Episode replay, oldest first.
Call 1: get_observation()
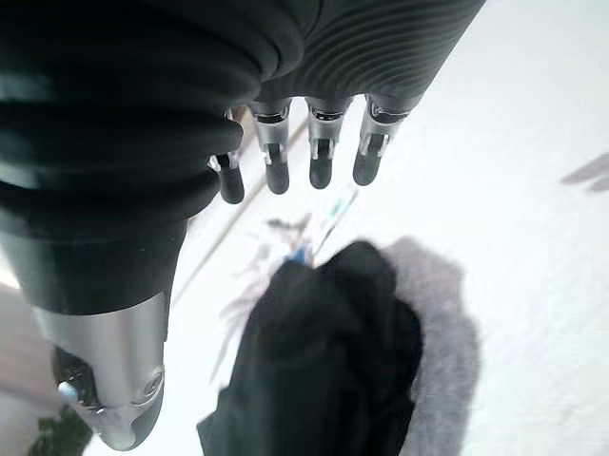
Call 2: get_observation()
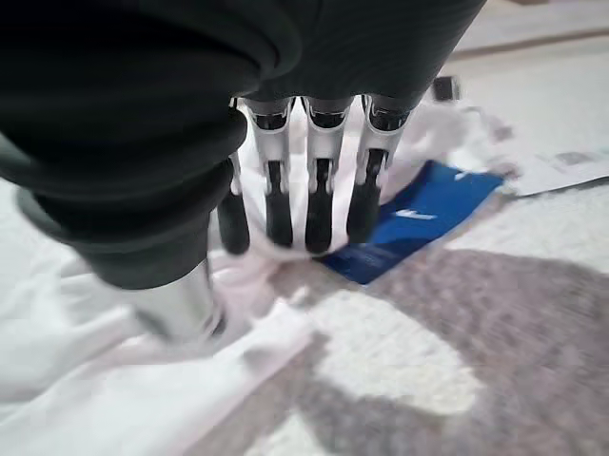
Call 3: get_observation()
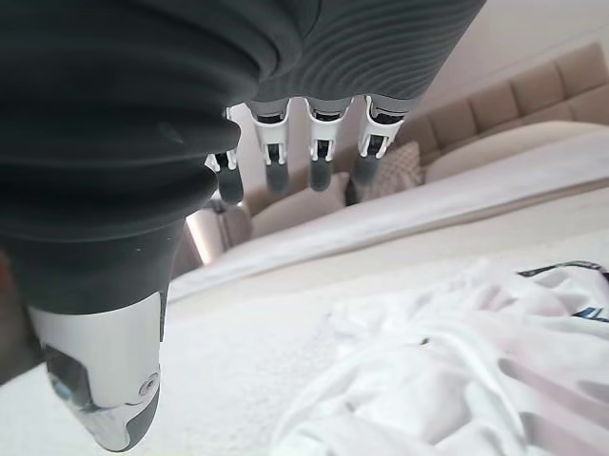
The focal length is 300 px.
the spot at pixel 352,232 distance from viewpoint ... 77.1 cm.
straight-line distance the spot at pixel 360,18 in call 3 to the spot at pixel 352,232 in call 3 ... 72.4 cm.
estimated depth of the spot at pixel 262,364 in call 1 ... 26.3 cm.
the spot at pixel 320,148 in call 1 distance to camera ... 15.8 cm.
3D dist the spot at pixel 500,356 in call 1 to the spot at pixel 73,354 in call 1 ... 26.4 cm.
